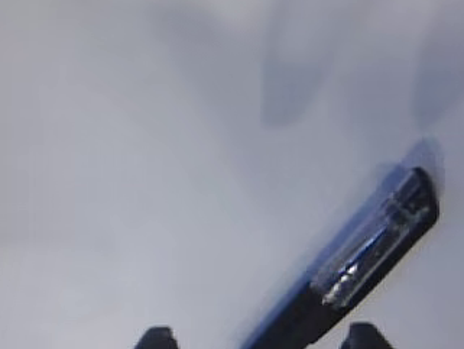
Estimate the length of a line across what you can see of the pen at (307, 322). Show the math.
True span: about 1.2 cm
Opposite edges: (286, 302), (321, 335)
Span in pixels = sqrt((321 - 286)^2 + (335 - 302)^2) = 48 px
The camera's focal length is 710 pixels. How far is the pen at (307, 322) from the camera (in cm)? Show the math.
Distance from the camera = focal length * true span / span in pixels = 710 * 1.2 / 48 = 17.8 cm
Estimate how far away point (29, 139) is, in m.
0.161
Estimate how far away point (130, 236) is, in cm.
17.0
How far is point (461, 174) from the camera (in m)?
0.162
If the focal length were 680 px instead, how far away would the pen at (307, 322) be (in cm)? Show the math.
Distance from the camera = focal length * true span / span in pixels = 680 * 1.2 / 48 = 17.0 cm
